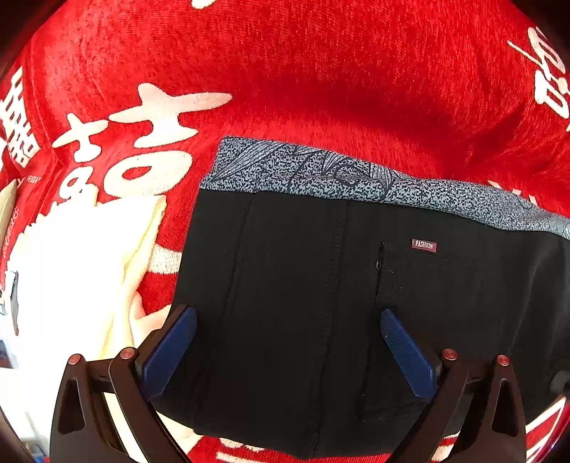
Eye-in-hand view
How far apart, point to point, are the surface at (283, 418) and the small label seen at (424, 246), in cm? 13.0 centimeters
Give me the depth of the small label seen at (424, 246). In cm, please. 11.9 centimeters
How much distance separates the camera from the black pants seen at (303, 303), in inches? 4.3 inches
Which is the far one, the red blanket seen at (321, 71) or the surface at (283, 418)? the red blanket seen at (321, 71)
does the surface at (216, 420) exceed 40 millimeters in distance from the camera yes
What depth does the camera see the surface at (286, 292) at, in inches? 4.4 inches
